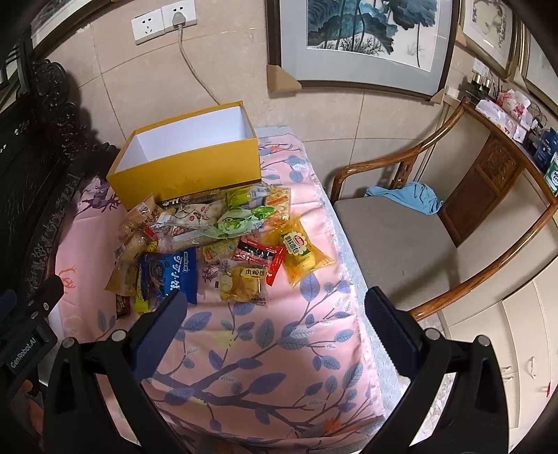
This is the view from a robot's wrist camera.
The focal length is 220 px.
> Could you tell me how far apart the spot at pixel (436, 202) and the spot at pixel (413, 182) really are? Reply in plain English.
A string stretched from the spot at pixel (436, 202) to the spot at pixel (413, 182) would measure 0.136 meters.
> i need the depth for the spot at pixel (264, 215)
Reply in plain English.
From the viewpoint of this photo, the spot at pixel (264, 215) is 0.350 meters away.
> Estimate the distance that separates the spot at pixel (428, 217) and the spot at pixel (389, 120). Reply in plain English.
The spot at pixel (389, 120) lies at a distance from the spot at pixel (428, 217) of about 0.408 meters.
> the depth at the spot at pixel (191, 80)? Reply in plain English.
From the lens, the spot at pixel (191, 80) is about 0.446 meters away.
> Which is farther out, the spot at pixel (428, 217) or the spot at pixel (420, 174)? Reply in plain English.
Between the spot at pixel (420, 174) and the spot at pixel (428, 217), the one that lies farther from the camera is the spot at pixel (420, 174).
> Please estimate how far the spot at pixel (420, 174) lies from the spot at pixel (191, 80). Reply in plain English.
The segment joining the spot at pixel (420, 174) and the spot at pixel (191, 80) has a length of 1.079 meters.
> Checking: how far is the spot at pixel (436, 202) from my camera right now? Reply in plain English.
Seen from the camera, the spot at pixel (436, 202) lies at a depth of 0.716 meters.
